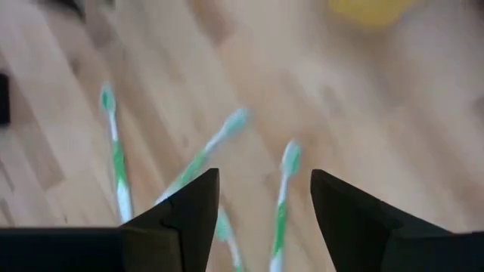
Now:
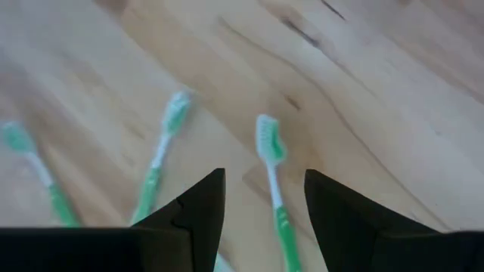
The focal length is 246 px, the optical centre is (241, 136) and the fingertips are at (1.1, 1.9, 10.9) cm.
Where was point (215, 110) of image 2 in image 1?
[260, 130]
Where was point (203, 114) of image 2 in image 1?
[249, 129]
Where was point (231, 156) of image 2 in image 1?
[257, 162]
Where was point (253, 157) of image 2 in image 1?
[273, 166]
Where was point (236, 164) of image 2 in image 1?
[261, 168]
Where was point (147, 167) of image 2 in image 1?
[196, 152]
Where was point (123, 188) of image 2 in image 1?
[173, 161]
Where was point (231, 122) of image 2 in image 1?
[267, 139]
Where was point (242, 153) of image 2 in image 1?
[267, 161]
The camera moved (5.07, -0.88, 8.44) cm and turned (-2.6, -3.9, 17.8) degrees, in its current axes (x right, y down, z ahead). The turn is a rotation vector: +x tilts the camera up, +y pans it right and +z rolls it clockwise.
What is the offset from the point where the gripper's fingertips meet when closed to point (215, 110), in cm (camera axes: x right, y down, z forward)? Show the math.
Same point in image 1: (260, 130)
Lens distortion: small
With the camera's turn undone = (260, 130) rotated by (2.6, 3.9, -17.8) degrees = (272, 111)
Disparity in x = 272 - 215 = 57 px
Pixels from centre = 272 - 241 = 31 px
Depth = (focal length * move right - pixels from centre * move ahead) / disparity = (246 * 5.07 - 31 * 8.44) / 57 = (1247.22 - 261.64) / 57 = 985.58 / 57 = 17.3 cm
Right of the camera = (x - centre x) * depth / focal length = (215 - 241) * 17.3 / 246 = -1.8 cm
Down from the camera = (y - centre y) * depth / focal length = (110 - 136) * 17.3 / 246 = -1.8 cm
Offset = (right, down, depth) - fingertips = (-1.8, -1.8, 17.3) - (1.1, 1.9, 10.9) = (-2.9, -3.7, 6.4) cm
Between the fingers? no
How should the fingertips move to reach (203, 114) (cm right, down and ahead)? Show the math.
Same point in image 1: (249, 129)
Lens distortion: small
With the camera's turn undone = (249, 129) rotated by (2.6, 3.9, -17.8) degrees = (261, 113)
Disparity in x = 261 - 203 = 58 px
Pixels from centre = 261 - 241 = 20 px
Depth = (focal length * move right - pixels from centre * move ahead) / disparity = (246 * 5.07 - 20 * 8.44) / 58 = (1247.22 - 168.8) / 58 = 1078.42 / 58 = 18.6 cm
Right of the camera = (x - centre x) * depth / focal length = (203 - 241) * 18.6 / 246 = -2.9 cm
Down from the camera = (y - centre y) * depth / focal length = (114 - 136) * 18.6 / 246 = -1.7 cm
Offset = (right, down, depth) - fingertips = (-2.9, -1.7, 18.6) - (1.1, 1.9, 10.9) = (-4.0, -3.6, 7.7) cm
Between the fingers? no
